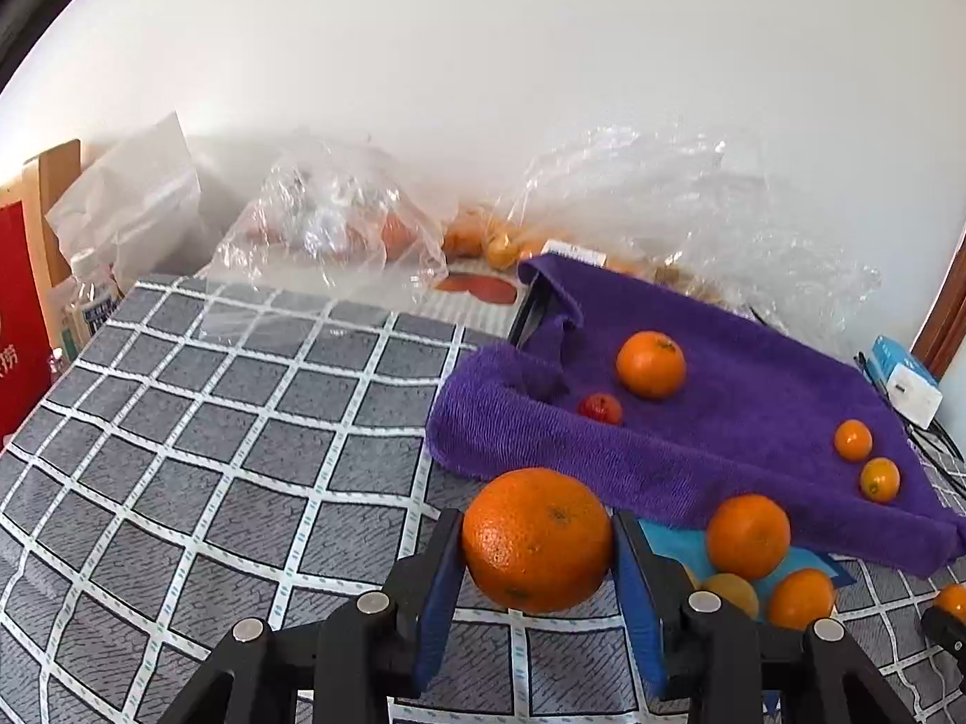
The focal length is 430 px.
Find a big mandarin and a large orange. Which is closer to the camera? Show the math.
Big mandarin: at (650, 366), depth ≈ 24.1 cm
Large orange: at (538, 545), depth ≈ 9.9 cm
Compare the depths: 9.9 < 24.1
Answer: large orange
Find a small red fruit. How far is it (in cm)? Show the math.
Position in the image: (600, 407)
Edges: (579, 403), (622, 411)
Size in the image = √((622 - 579)² + (411 - 403)²) = 44 px
Actual size ≈ 2.2 cm
Distance from the camera = focal length · actual size / size in the image = 430 · 2.2 / 44 = 21.5 cm
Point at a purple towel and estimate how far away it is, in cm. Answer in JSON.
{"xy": [755, 416], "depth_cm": 27.9}
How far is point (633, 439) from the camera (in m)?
0.174
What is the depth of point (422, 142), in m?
0.387
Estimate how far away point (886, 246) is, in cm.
43.1
